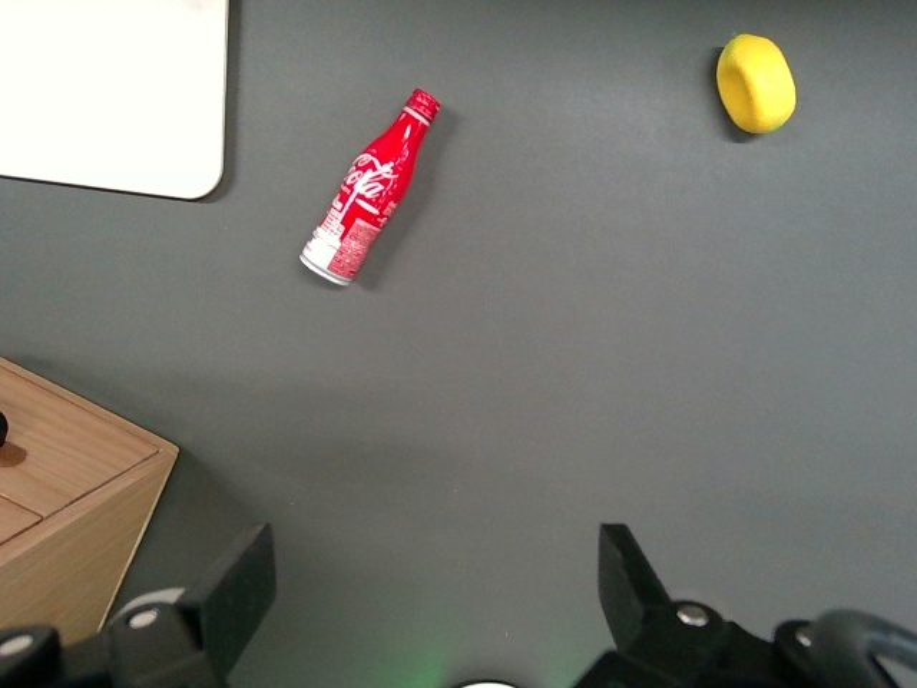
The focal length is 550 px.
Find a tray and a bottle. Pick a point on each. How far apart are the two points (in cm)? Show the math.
Tray: pixel (129, 101), depth: about 52.3 cm
Bottle: pixel (368, 189), depth: about 48.5 cm
Offset across the image: about 25.6 cm
Depth offset = 52.3 - 48.5 = 3.8 cm
Straight-line distance = sqrt(offset across the image^2 + depth offset^2) = sqrt(25.6^2 + 3.8^2) = 25.9 cm
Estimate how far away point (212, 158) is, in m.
0.528
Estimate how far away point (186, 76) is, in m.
0.517
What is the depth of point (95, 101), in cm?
52.4
